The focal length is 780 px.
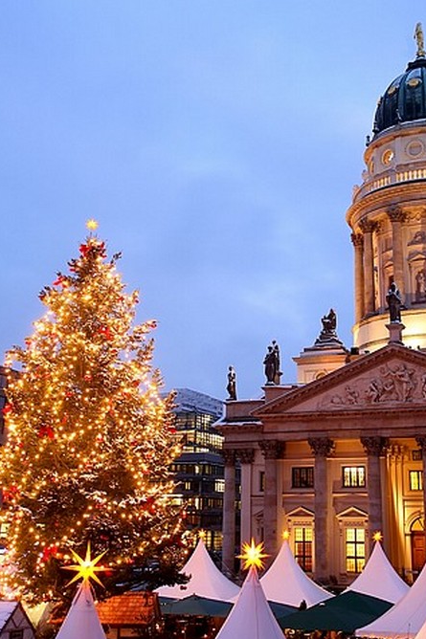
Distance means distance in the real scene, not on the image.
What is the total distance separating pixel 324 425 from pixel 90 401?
27640 millimetres

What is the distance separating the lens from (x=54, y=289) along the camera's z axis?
2452 centimetres

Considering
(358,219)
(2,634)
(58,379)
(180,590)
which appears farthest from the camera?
(358,219)

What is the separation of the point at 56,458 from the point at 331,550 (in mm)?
29452

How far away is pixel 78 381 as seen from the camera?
23604mm

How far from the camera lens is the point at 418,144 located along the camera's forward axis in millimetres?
61553

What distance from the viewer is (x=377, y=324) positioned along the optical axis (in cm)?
5846

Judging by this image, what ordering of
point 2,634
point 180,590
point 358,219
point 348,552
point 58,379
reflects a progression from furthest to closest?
1. point 358,219
2. point 348,552
3. point 180,590
4. point 58,379
5. point 2,634

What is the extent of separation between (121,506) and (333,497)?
95.1 ft

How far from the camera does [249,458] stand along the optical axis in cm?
5470

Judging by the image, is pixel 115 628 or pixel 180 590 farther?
pixel 180 590

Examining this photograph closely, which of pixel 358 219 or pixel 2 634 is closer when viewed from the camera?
pixel 2 634

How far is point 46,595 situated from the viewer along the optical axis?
22.5 m

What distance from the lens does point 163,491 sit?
78.8ft

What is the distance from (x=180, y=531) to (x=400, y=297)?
3778 cm

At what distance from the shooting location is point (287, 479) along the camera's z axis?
50815 mm

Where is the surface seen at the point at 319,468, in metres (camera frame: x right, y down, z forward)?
(6.56, 9.15, 48.20)

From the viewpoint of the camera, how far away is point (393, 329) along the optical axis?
157 ft

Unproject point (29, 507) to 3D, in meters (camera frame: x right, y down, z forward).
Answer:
(-5.13, 5.25, 22.50)

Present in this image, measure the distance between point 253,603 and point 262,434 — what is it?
122 feet

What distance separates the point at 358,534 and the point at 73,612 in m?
39.2

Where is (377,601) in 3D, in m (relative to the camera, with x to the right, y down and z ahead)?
(5.63, 9.59, 26.82)
